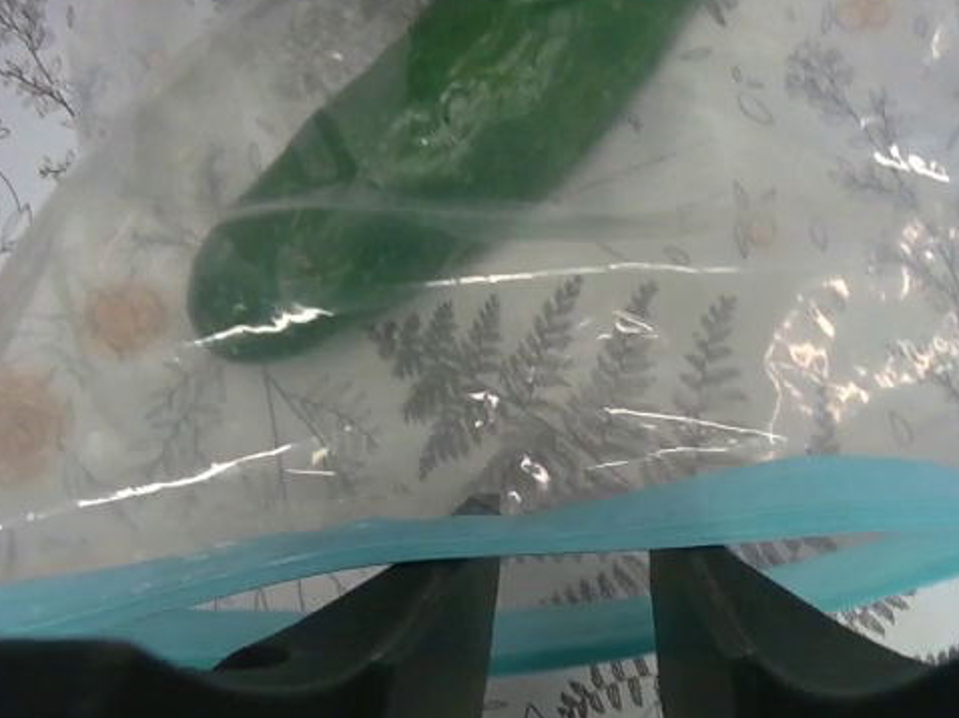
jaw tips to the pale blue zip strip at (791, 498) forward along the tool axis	1.2 centimetres
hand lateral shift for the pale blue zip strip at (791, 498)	4.6 centimetres right
